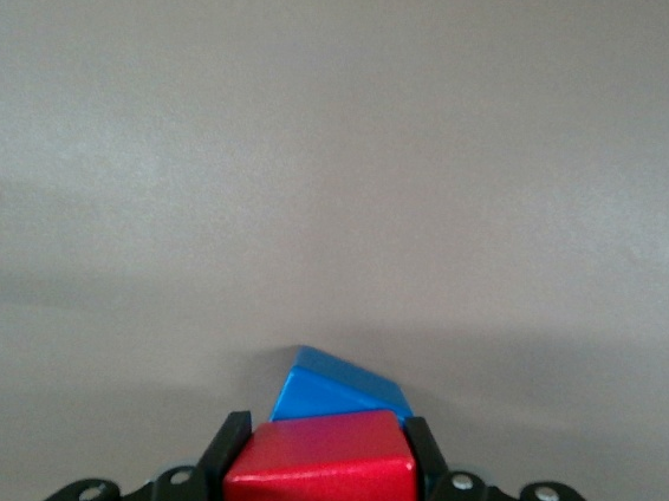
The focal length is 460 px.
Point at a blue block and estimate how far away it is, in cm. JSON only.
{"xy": [324, 384], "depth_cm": 17.0}
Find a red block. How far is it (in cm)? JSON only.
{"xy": [316, 485], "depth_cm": 12.1}
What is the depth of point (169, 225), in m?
0.21
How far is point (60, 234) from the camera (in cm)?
20.5
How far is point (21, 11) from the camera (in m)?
0.20
